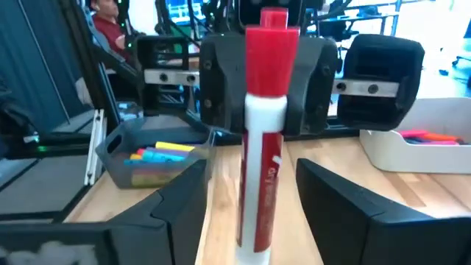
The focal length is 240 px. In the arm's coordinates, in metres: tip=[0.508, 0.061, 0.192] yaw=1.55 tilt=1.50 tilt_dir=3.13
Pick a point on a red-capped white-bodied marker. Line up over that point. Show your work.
Red-capped white-bodied marker: pixel (270, 37)
Spot straight below the gripper: (257, 171)
Offset right in the image: about 0.010 m
Offset up in the image: about -0.002 m
Image right, in the arm's axes = (cos(yaw), sin(yaw)) = (cos(1.55), sin(1.55)) = (0.021, 1.000)
Image up, in the arm's axes = (-sin(yaw), cos(yaw)) = (-1.000, 0.021)
Move = offset right * image right + offset up * image up = 0.010 * (0.021, 1.000) + (-0.002) * (-1.000, 0.021) = (0.002, 0.010) m
New position = tip + move = (0.508, 0.061) + (0.002, 0.010) = (0.510, 0.071) m
Distance to move = sqrt(0.002^2 + 0.010^2) = 0.010 m
Lined up already (within 0.02 m)? 0.010 < 0.02, so yes
